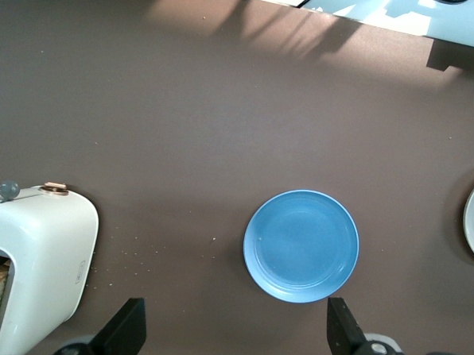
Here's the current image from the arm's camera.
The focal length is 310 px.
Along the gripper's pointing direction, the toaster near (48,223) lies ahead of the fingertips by 23 cm.
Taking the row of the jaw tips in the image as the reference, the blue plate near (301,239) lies above it.
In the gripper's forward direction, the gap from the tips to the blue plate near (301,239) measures 38 cm.
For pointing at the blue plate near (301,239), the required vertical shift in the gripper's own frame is down.
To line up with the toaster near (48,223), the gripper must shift left.
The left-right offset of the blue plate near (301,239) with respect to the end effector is 9 cm to the right.
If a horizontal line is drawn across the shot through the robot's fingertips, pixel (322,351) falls below it.
